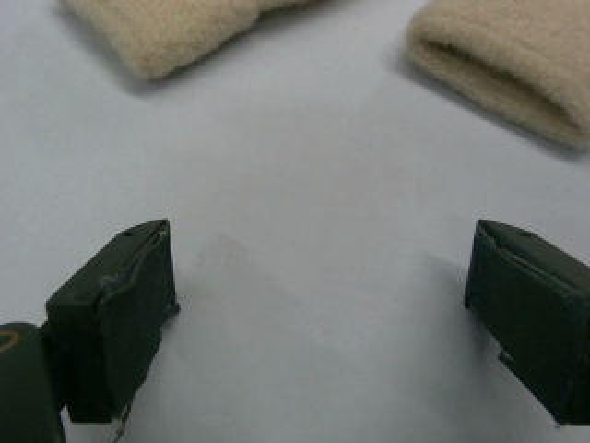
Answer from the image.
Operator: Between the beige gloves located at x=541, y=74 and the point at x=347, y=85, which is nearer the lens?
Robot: beige gloves located at x=541, y=74
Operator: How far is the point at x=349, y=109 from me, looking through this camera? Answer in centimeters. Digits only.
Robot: 14.1
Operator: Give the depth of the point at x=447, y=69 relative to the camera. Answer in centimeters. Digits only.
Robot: 14.0
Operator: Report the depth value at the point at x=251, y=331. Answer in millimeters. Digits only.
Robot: 105
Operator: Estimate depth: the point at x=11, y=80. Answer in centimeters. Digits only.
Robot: 14.6
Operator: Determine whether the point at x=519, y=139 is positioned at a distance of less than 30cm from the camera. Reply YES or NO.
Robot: YES
